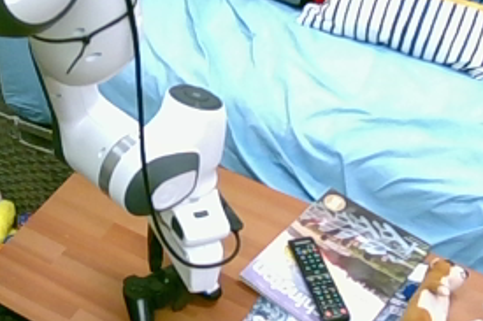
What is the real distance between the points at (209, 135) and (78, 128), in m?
0.162
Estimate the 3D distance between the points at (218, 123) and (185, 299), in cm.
30.2
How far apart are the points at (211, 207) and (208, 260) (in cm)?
7.0
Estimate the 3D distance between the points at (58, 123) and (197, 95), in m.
0.174
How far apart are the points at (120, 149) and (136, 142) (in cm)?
2.1
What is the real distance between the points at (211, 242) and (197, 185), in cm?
9.7
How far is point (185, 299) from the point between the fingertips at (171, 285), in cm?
5.7
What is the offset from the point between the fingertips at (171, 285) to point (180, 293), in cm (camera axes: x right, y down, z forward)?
1.2, 0.6, -5.7
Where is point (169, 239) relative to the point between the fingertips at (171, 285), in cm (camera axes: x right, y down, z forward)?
-0.4, -7.6, -8.3
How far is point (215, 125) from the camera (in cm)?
87.9
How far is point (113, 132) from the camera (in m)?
0.869
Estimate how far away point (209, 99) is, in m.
0.883
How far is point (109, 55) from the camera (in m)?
0.649
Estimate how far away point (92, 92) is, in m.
0.691
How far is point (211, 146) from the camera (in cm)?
89.4
